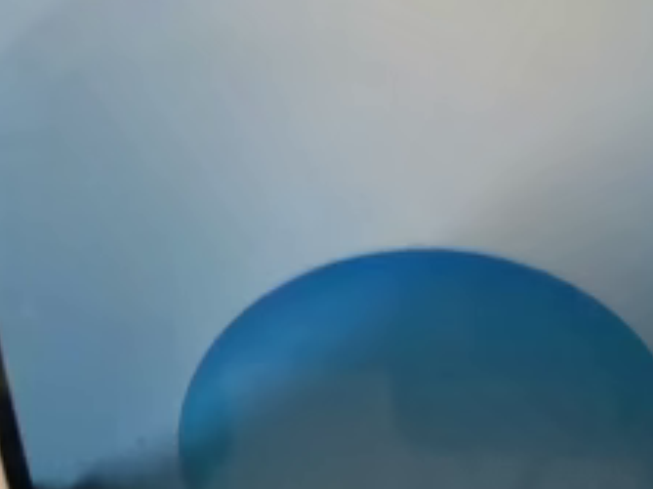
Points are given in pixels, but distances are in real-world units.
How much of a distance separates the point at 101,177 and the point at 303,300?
0.059ft

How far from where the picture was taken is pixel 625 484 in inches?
3.14

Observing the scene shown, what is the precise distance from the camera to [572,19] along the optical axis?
0.211 feet

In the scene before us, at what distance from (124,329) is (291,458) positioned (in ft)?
0.059

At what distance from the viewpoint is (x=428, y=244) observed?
0.241 feet

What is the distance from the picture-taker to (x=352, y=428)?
0.268ft

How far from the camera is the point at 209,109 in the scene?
0.072 m

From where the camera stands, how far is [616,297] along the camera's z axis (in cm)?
7.3

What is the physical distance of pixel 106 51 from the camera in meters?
0.071

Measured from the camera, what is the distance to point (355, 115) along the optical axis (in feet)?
0.230

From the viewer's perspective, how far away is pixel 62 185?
7.6 centimetres

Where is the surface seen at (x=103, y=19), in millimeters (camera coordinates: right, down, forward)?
(-16, -16, 70)

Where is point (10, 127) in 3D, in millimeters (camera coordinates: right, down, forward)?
(-23, -9, 75)

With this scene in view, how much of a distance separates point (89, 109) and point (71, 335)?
0.065ft

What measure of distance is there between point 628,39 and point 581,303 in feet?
0.069

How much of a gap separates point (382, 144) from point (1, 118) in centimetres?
2.9

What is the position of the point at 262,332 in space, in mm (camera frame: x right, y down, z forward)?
(-5, 7, 79)
